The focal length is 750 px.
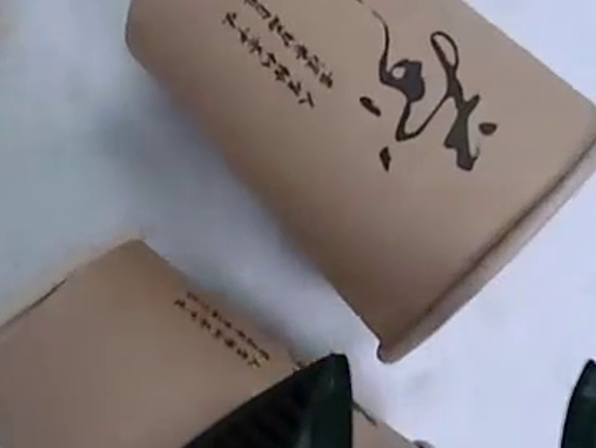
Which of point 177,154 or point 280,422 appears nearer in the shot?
point 280,422

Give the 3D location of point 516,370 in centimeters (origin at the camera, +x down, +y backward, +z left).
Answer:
(4.0, -20.0, -6.0)

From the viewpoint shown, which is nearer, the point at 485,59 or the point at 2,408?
the point at 485,59

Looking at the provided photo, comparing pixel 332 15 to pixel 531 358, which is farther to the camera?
pixel 531 358

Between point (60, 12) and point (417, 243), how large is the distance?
11.9 centimetres

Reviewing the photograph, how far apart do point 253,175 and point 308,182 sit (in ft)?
0.054

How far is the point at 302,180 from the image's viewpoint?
0.478 ft

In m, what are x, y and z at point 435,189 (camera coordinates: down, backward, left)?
(-0.006, -0.132, -0.024)

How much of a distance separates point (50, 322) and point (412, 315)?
7.6cm

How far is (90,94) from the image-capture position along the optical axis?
20.4 cm

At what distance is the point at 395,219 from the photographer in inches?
5.34

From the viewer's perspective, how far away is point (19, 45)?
0.205 m

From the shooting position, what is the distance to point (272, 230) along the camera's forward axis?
0.667 feet

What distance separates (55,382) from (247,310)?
60 millimetres

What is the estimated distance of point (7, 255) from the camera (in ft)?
0.690

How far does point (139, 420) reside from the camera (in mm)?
153

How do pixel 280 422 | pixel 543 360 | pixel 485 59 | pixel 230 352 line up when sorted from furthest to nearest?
1. pixel 543 360
2. pixel 230 352
3. pixel 485 59
4. pixel 280 422

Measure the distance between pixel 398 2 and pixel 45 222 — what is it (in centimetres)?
11.5

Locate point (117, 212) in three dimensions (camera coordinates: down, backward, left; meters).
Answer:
(-0.003, -0.206, 0.047)

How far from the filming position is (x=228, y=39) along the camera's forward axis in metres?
0.147

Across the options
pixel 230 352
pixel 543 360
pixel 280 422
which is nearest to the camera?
pixel 280 422

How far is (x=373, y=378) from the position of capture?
0.204 metres
